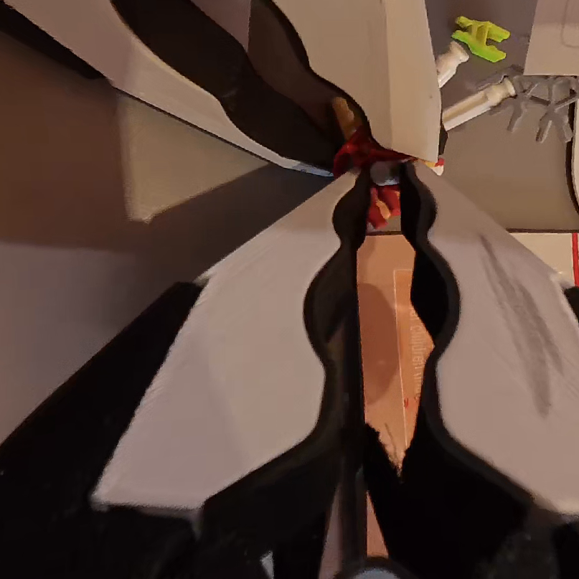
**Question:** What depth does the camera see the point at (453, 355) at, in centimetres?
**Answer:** 8.1

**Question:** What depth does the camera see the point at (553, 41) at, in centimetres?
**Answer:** 12.6

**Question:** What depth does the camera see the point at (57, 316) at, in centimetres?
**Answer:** 14.9

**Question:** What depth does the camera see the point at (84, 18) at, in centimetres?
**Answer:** 11.1

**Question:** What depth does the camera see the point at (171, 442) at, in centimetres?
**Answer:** 7.5

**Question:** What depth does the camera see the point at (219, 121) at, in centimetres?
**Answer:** 13.2

